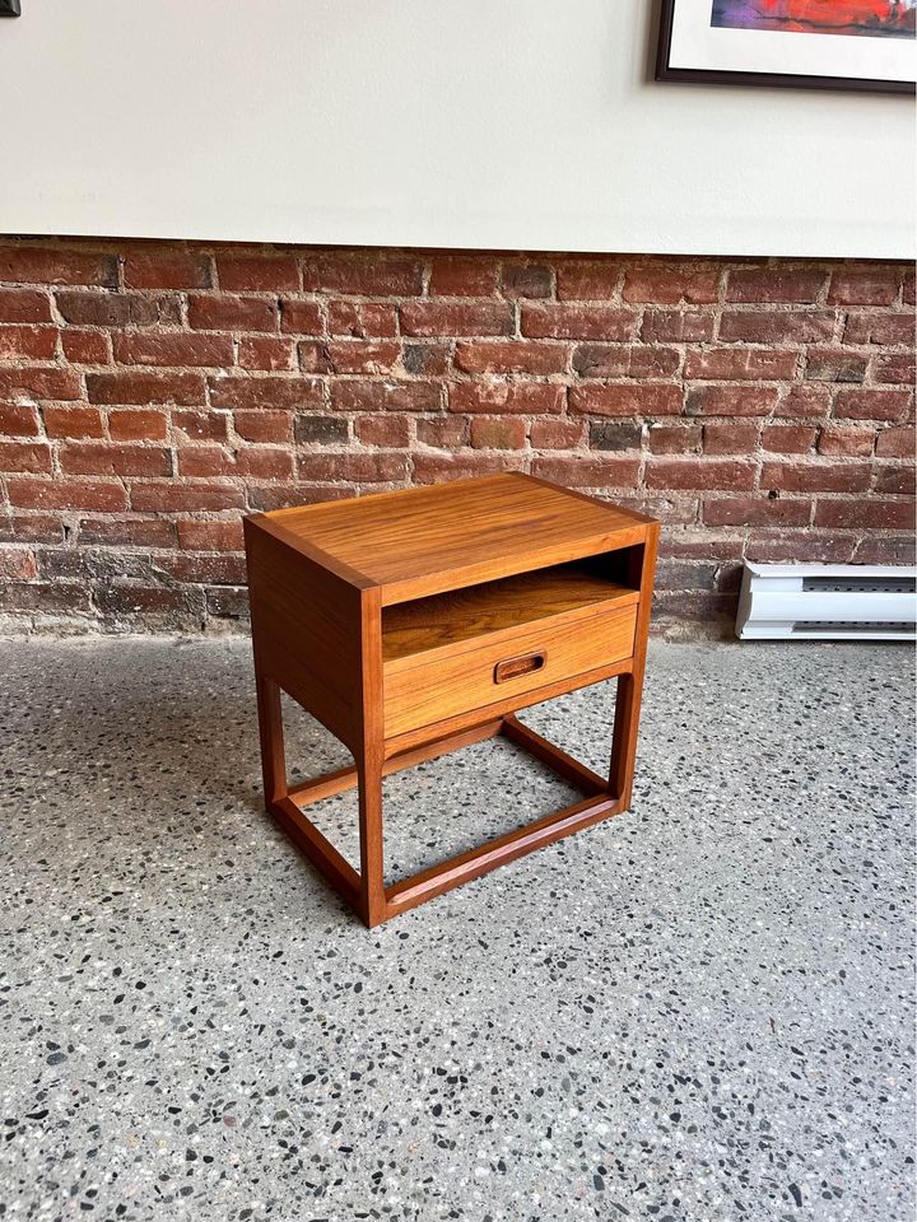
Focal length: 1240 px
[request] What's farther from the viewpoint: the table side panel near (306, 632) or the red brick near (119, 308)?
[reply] red brick
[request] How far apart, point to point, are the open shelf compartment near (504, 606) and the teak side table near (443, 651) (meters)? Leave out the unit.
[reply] 0.15
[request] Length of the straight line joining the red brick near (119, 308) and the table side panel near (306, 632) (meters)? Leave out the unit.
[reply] 0.79
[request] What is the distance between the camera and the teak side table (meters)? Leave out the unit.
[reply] 1.47
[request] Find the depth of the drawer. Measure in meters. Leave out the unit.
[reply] 1.54
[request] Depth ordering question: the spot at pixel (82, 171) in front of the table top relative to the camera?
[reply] No.
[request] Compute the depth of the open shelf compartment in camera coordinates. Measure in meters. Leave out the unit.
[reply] 1.59
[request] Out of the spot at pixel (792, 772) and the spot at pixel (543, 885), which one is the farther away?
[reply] spot at pixel (792, 772)
